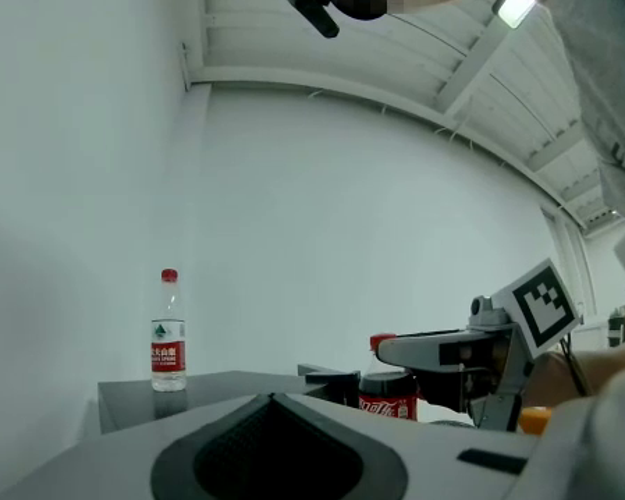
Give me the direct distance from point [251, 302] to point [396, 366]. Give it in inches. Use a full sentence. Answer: distance from point [251, 302] to point [396, 366] is roughly 25.9 inches
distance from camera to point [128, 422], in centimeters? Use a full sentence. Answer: Measured from the camera, point [128, 422] is 11.3 centimeters away.
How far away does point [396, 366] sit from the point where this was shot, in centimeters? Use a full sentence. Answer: In this image, the depth of point [396, 366] is roughly 19.2 centimeters.
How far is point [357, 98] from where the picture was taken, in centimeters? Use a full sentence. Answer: Point [357, 98] has a depth from the camera of 154.4 centimeters.
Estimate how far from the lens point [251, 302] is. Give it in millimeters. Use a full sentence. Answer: Along the camera's viewing axis, point [251, 302] is 760 millimeters out.
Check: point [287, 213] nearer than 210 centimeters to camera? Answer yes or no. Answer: yes
